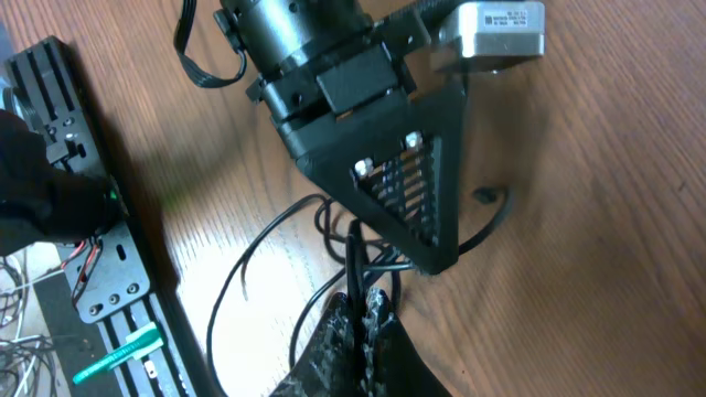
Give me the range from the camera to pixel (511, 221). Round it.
That's 0.32 m.

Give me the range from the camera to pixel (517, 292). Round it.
That's 0.31 m.

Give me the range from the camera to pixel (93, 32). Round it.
That's 0.40 m.

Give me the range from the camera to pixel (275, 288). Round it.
That's 0.33 m.

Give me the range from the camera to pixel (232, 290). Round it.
That's 0.33 m.

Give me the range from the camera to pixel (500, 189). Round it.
That's 0.33 m.

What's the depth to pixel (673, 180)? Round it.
The camera is 0.32 m from pixel (673, 180).

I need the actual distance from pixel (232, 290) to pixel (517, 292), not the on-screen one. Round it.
Around 0.26 m, point to point.

